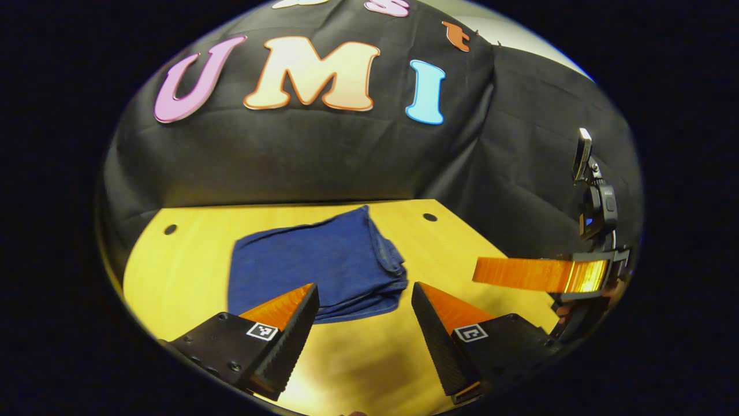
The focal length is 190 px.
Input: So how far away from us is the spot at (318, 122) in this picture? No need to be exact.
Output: Maybe 41 cm.
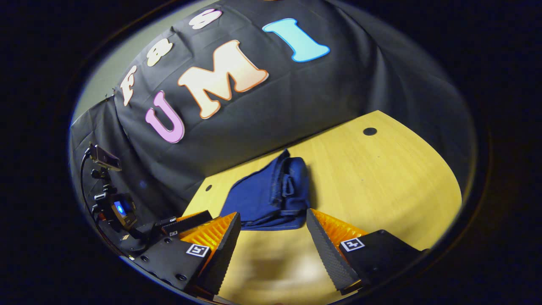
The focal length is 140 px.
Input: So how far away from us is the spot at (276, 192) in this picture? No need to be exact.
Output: Maybe 29 cm.
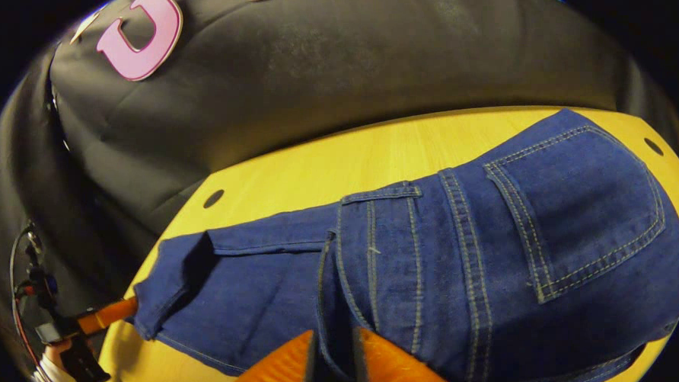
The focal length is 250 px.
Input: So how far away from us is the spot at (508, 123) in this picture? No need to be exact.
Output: Maybe 28 cm.
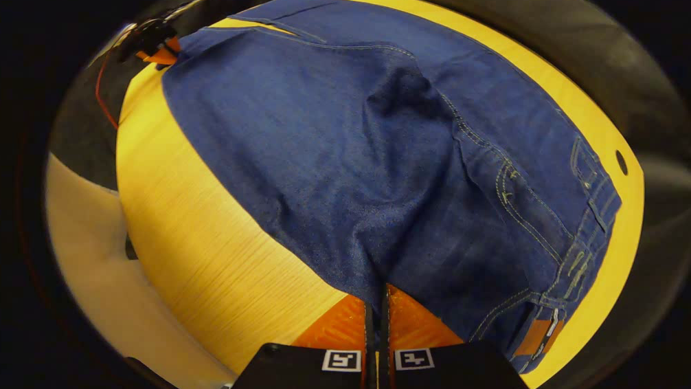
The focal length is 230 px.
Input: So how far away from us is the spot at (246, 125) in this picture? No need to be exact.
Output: Maybe 18 cm.
